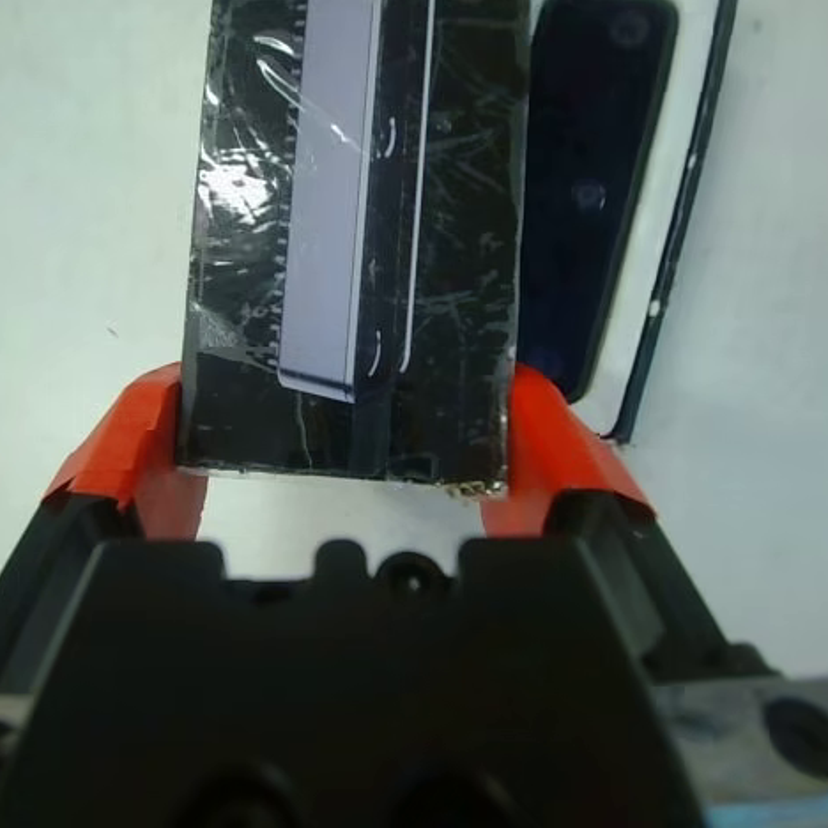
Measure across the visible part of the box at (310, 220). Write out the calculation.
Actual size ≈ 5.9 cm
Opposite edges: (195, 212), (517, 236)
Size in pixels = √((517 - 195)² + (236 - 212)²) = 323 px
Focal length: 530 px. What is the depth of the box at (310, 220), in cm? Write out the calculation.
Depth = focal length · actual size / size in pixels = 530 · 5.9 / 323 = 9.7 cm
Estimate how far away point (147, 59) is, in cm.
15.7
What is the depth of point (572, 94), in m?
0.11
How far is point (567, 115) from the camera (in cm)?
11.4
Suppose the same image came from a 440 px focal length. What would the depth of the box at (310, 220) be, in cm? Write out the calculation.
Depth = focal length · actual size / size in pixels = 440 · 5.9 / 323 = 8.0 cm
